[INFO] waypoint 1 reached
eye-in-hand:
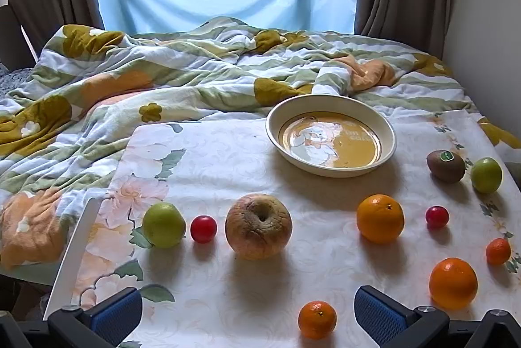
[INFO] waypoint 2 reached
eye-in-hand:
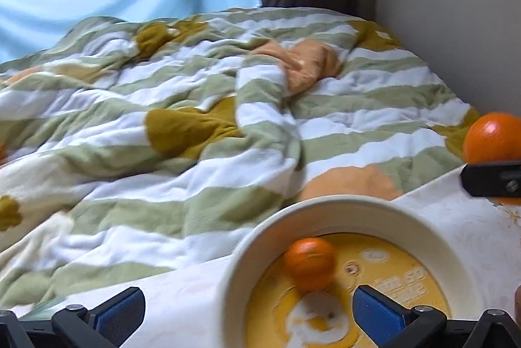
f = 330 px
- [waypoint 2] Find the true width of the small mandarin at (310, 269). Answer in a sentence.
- A grasp on the small mandarin at (310, 269) requires a jaw opening of about 3.6 cm.
